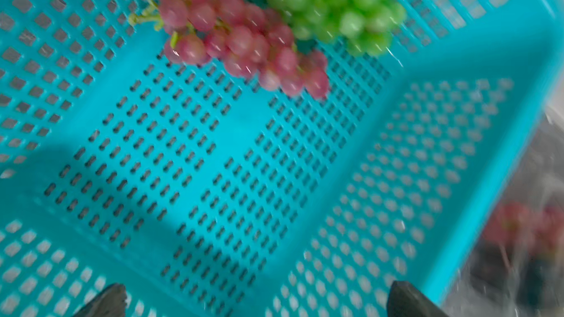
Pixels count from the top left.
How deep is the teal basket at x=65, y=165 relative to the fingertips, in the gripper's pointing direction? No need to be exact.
4 in
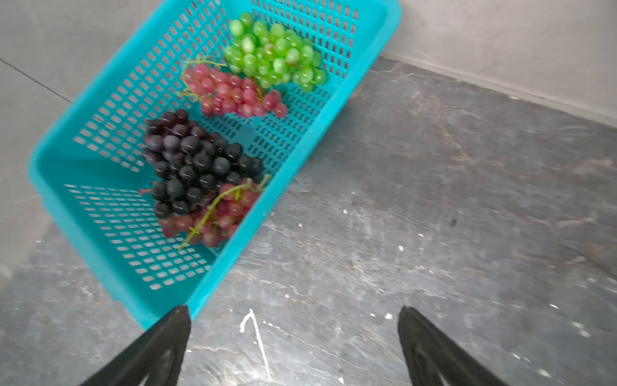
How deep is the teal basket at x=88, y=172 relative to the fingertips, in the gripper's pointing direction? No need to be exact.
7 in
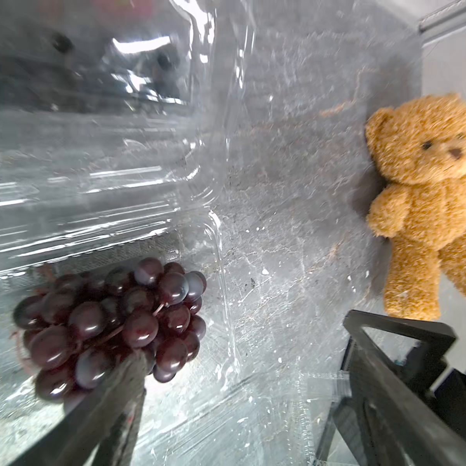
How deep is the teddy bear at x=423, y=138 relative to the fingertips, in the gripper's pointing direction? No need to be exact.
11 in
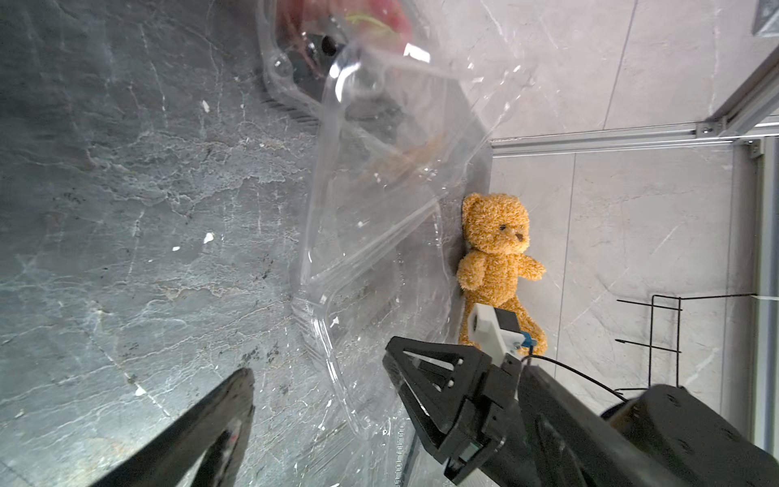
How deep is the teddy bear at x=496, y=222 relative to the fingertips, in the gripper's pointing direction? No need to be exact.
15 in
